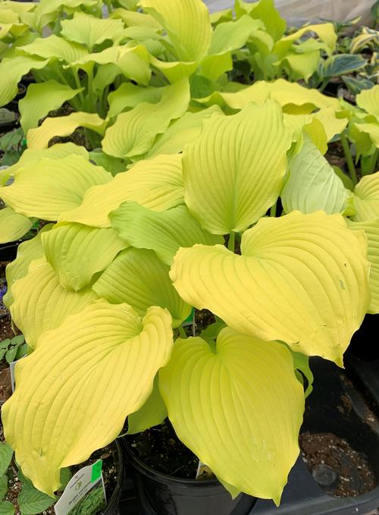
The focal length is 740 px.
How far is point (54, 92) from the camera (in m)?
1.542
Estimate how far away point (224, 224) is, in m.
0.992
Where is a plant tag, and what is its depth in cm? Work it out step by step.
Pixel: (12, 373)
Edge pixels: (12, 393), (16, 359)
Size in pixels = sqrt((16 - 12)^2 + (393 - 359)^2) = 34 px
True size: about 4.3 cm
Depth = focal length * true size / size in pixels = 740 * 4.3 / 34 = 93.6 cm
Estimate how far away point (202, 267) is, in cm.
82.5
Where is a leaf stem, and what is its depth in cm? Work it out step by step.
Pixel: (349, 158)
Edge pixels: (342, 134), (355, 183)
Size in pixels = sqrt((355 - 342)^2 + (183 - 134)^2) = 51 px
True size: about 10.0 cm
Depth = focal length * true size / size in pixels = 740 * 10.0 / 51 = 145.1 cm
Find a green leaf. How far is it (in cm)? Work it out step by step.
Pixel: (283, 282)
Edge pixels: (170, 274), (368, 288)
Size in pixels = sqrt((368 - 170)^2 + (288 - 274)^2) = 198 px
True size: about 21.3 cm
Depth = focal length * true size / size in pixels = 740 * 21.3 / 198 = 79.6 cm
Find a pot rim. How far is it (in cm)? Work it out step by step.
Pixel: (164, 475)
Edge pixels: (123, 447), (223, 487)
Size in pixels = sqrt((223 - 123)^2 + (487 - 447)^2) = 108 px
True size: about 13.5 cm
Depth = focal length * true size / size in pixels = 740 * 13.5 / 108 = 92.5 cm
